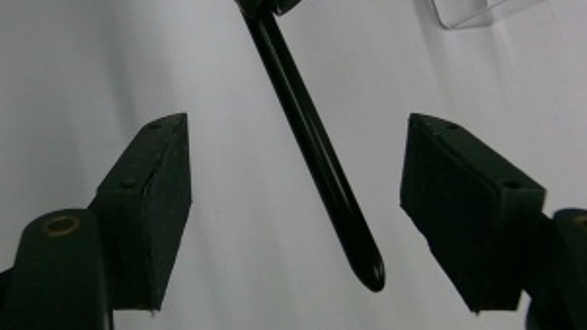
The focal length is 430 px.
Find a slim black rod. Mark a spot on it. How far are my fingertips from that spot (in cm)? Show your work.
Where the fingertips would meet: at (294, 143), depth ~ 11.2 cm
Slim black rod: at (363, 254), depth ~ 9.4 cm
Forward = object depth - fingertip depth = 9.4 - 11.2 = -1.8 cm
Right of the fingertips ~ 1.4 cm
Down from the fingertips ~ 2.4 cm
Total distance = sqrt(forward**2 + right**2 + down**2) = sqrt((-1.8)**2 + 1.4**2 + 2.4**2) = 3.3 cm
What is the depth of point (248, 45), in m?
0.216
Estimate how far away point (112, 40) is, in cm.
18.8
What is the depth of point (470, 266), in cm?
7.3
